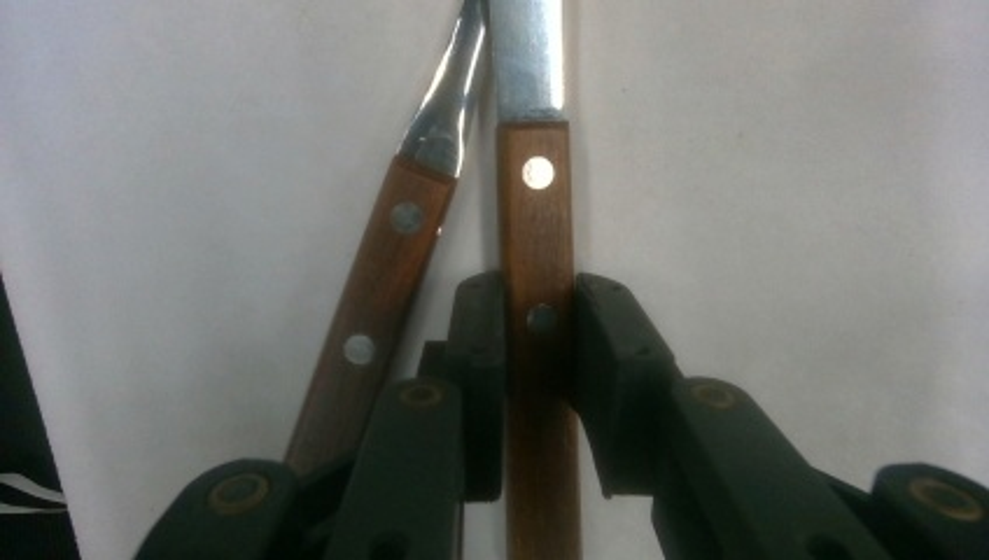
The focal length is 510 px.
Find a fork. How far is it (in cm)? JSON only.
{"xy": [386, 274], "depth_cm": 10.2}
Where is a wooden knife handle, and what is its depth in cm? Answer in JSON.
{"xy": [537, 250], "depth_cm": 8.4}
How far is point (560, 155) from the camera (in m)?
0.084
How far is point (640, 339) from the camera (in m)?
0.072
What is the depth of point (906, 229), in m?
0.116
